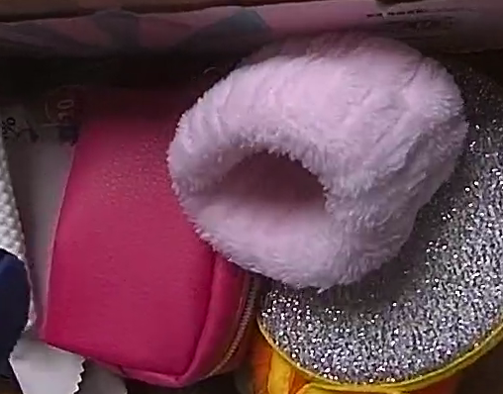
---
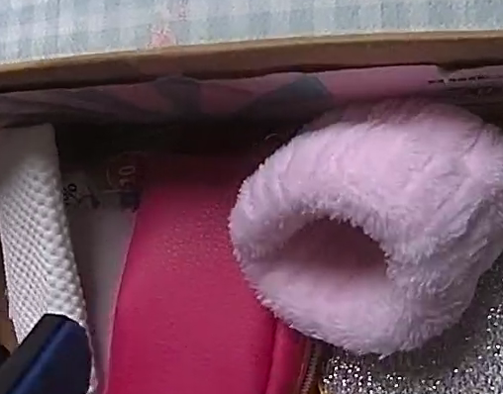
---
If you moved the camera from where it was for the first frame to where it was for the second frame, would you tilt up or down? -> up
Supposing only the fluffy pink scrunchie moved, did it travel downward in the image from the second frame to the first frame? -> no
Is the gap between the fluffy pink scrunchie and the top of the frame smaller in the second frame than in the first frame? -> no
